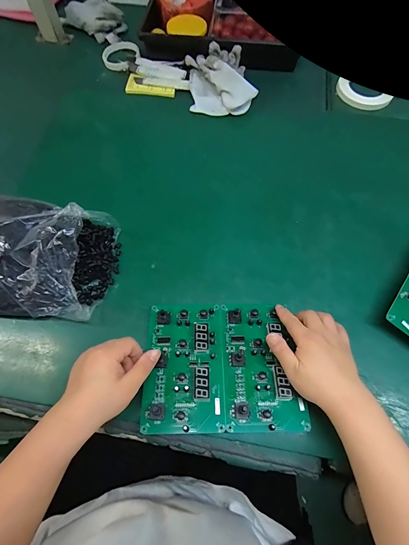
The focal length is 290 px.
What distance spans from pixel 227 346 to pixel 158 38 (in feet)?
2.311

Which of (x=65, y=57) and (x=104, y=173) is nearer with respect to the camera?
(x=104, y=173)

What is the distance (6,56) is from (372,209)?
0.963m

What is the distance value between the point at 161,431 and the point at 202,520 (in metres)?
0.096

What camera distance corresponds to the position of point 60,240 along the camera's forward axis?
39.2 centimetres

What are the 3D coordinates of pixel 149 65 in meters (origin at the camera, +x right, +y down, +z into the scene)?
(-0.124, -0.472, 0.660)

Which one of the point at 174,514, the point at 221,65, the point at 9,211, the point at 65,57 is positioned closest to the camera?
the point at 174,514

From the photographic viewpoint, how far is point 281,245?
479 millimetres

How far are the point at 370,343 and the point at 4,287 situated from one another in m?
0.520

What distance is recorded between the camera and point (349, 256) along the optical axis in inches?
18.05

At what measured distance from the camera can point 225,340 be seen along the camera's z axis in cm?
39.8

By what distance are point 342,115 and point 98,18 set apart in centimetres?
62.9

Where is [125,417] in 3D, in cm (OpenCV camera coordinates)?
(-10.1, 18.5, 37.1)

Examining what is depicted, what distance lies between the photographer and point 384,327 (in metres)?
0.423

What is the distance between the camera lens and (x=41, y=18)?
27.11 inches

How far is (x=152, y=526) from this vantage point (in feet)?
0.805

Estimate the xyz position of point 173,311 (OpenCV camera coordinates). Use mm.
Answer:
(-45, 57, 419)

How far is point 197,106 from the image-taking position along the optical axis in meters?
0.611

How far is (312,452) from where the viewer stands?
0.361 metres

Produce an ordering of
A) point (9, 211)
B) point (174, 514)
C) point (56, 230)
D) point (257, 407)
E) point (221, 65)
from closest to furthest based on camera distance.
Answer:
point (174, 514) < point (257, 407) < point (56, 230) < point (9, 211) < point (221, 65)

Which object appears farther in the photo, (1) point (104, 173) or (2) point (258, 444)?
(1) point (104, 173)

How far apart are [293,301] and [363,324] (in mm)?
105
